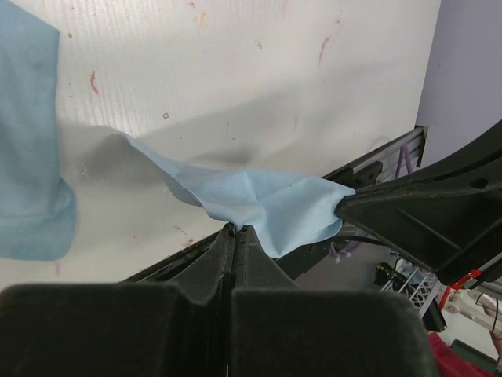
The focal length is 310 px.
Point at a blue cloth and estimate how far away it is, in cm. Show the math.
Position in the image: (37, 200)
Opposite edges: (38, 19), (38, 259)
Apparent span = 259 - 19 = 240 px
Real span ≈ 12.8 cm
Depth = focal length · real span / apparent span = 310 · 12.8 / 240 = 16.5 cm
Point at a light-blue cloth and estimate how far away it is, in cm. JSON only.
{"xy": [288, 206], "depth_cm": 18.7}
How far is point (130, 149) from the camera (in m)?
0.209
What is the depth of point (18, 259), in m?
0.171
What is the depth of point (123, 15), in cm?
18.0
